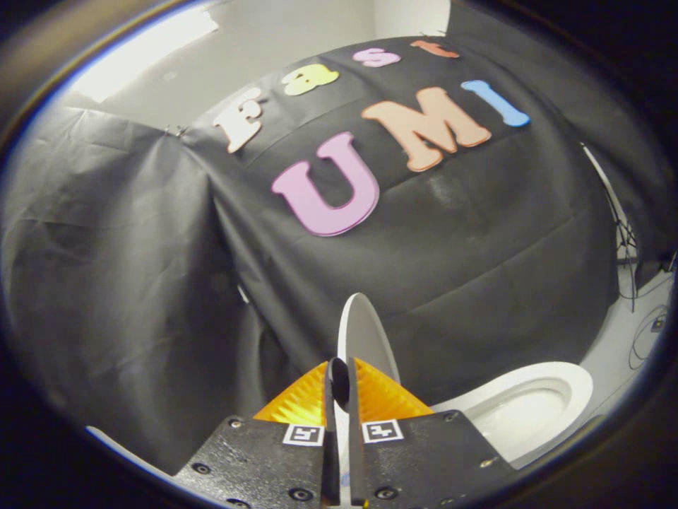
Pixel <345, 175> is at a depth of 63.1 cm.
From where the picture was taken, pixel <412, 285> is about 57.7 cm away.
Comparing how far pixel <207, 364> and pixel <407, 302> are from the camera, the farther is pixel <407, 302>.
The distance from the camera to pixel <215, 263> comes out to 62.0 cm.
Pixel <215, 263> lies at a distance from pixel <412, 285> of about 57.4 cm.
The actual distance between pixel <407, 302> and pixel <345, 175> is close to 44.7 cm.
Of the two, pixel <264, 351> and pixel <288, 173>, the one nearest the camera is pixel <264, 351>.
